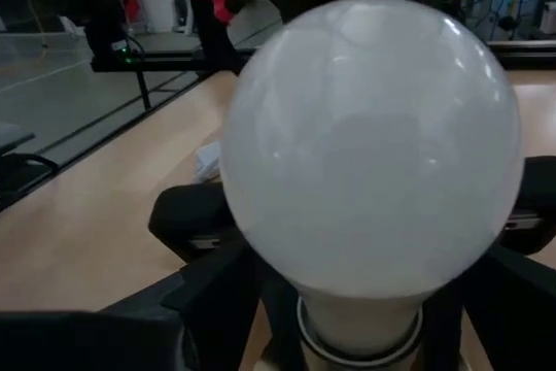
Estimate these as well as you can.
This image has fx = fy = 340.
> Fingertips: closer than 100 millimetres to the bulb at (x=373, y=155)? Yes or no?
yes
